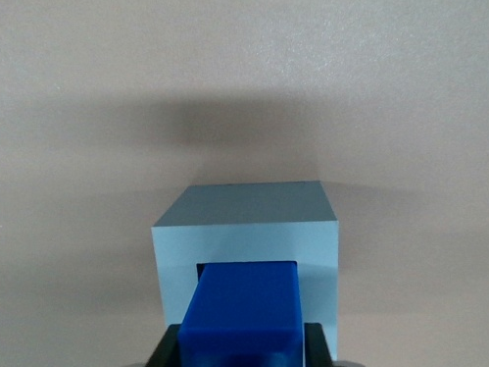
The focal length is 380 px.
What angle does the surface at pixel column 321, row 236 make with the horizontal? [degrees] 4 degrees
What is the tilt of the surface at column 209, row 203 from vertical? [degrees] 0 degrees
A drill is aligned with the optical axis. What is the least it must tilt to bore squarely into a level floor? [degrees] 15 degrees
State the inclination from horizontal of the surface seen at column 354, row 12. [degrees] 0 degrees
